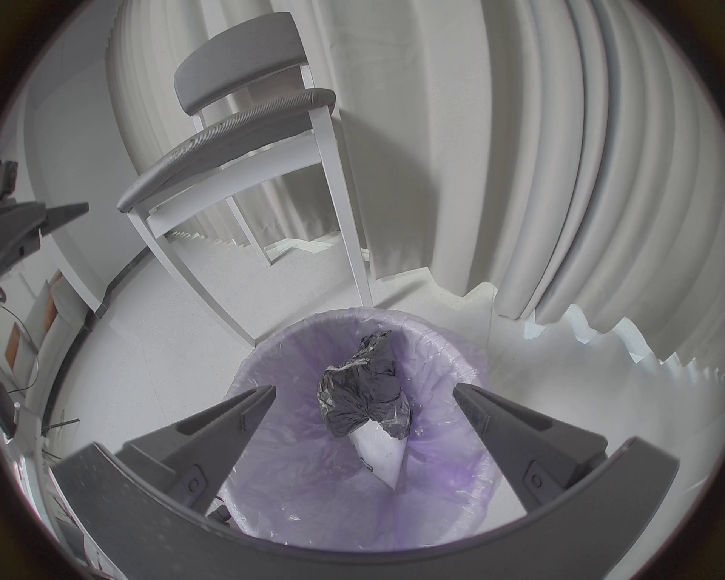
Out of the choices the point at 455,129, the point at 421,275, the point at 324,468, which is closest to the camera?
the point at 324,468

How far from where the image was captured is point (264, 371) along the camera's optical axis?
174 mm

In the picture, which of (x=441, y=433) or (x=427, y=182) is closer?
(x=441, y=433)

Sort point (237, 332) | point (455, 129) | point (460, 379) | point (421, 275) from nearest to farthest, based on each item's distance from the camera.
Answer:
point (460, 379) < point (455, 129) < point (237, 332) < point (421, 275)

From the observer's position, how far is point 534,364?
31.1 cm

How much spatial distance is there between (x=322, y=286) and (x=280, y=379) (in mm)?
418

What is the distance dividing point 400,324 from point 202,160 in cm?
30.9

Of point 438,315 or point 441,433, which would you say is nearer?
point 441,433

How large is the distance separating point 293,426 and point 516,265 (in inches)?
16.93

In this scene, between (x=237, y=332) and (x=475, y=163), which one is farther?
(x=237, y=332)

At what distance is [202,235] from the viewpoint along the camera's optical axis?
1.182m

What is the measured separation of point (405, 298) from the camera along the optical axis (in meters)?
0.501

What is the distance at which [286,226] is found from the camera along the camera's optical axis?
2.478 ft

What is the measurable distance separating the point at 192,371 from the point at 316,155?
2.156 ft

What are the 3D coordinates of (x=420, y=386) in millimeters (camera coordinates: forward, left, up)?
(178, -58, -96)

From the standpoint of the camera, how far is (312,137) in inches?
8.11

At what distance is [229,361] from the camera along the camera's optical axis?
17.93 inches

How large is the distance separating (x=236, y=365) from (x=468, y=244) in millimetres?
619

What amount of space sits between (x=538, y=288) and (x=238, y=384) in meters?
0.482

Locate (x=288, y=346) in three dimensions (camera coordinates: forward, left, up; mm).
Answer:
(190, 76, -57)

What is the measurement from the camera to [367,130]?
0.940 feet

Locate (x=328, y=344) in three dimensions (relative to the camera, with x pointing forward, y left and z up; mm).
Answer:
(201, 36, -57)

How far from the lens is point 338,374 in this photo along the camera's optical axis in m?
0.170
